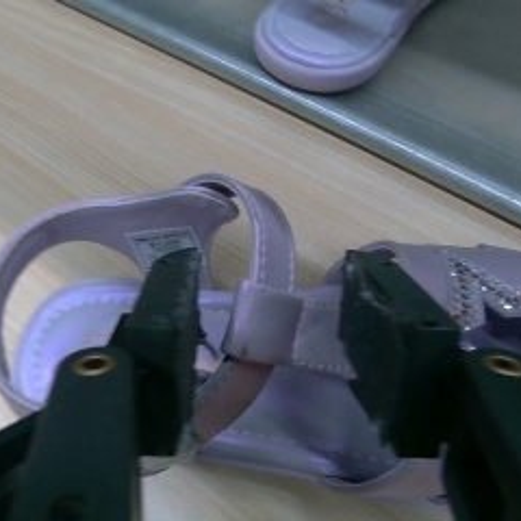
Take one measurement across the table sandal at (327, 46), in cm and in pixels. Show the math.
True size ≈ 5.5 cm
Endpoints: (255, 46), (394, 46)
Size in pixels = 394 - 255 = 139 px
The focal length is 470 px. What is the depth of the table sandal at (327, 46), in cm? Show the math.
Depth = focal length · true size / size in pixels = 470 · 5.5 / 139 = 18.6 cm
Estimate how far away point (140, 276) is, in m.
0.172
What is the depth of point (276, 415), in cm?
13.3
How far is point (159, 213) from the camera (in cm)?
11.5
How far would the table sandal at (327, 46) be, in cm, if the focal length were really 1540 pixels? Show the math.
Depth = focal length · true size / size in pixels = 1540 · 5.5 / 139 = 60.9 cm
